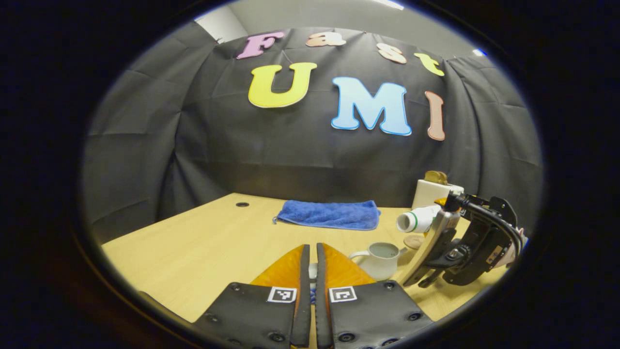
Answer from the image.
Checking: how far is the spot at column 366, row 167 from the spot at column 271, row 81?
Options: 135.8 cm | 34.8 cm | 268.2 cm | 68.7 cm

68.7 cm

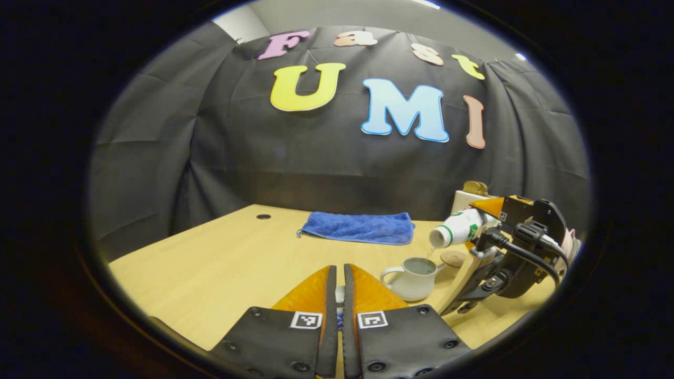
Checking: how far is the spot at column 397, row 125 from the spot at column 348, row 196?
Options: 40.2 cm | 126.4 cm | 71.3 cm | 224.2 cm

40.2 cm

